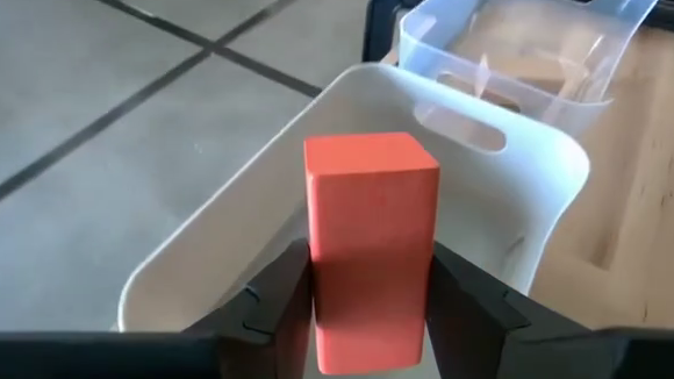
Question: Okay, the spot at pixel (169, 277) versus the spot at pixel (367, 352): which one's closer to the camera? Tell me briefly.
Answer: Going with the spot at pixel (367, 352).

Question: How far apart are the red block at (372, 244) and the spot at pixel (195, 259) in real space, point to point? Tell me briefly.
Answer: ~114mm

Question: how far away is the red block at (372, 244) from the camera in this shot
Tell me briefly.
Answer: About 88mm.

